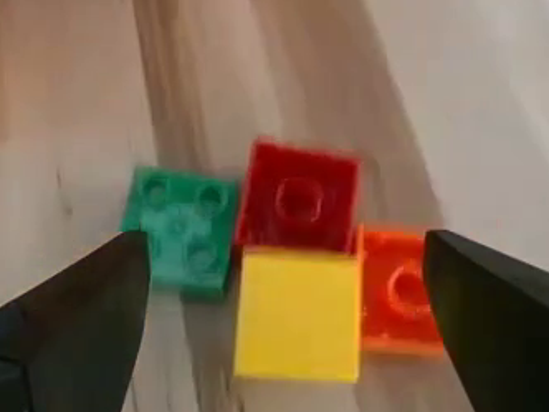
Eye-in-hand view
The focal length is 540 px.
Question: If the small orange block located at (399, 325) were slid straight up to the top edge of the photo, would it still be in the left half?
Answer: No

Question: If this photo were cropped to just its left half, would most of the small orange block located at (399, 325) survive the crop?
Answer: No

